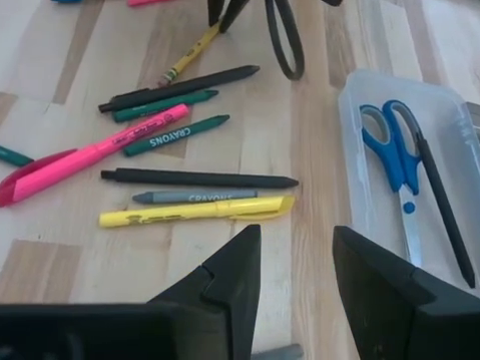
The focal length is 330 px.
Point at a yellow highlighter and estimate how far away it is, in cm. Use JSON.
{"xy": [259, 209], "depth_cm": 24.2}
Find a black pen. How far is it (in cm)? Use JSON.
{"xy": [144, 95], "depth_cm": 25.3}
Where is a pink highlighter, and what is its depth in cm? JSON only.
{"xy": [33, 177], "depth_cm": 19.9}
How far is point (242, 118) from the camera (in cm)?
28.2
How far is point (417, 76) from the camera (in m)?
0.393
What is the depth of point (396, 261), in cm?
7.8
